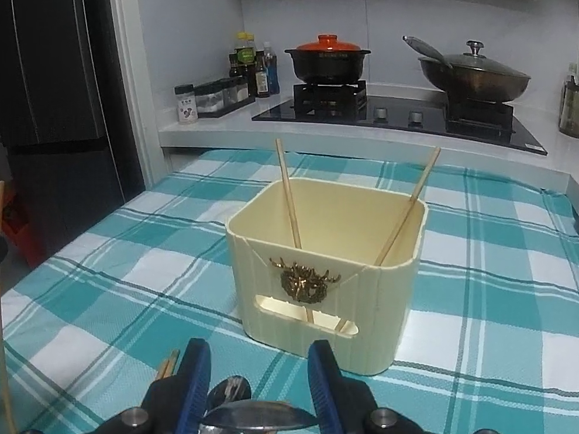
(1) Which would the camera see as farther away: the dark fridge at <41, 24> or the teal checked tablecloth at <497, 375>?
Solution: the dark fridge
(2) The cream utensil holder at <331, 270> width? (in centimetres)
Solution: 15.5 centimetres
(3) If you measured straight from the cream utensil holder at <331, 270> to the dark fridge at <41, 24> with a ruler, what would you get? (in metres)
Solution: 1.212 metres
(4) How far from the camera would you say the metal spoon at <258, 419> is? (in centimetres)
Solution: 9.4 centimetres
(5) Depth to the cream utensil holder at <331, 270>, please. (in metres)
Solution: 0.256 metres
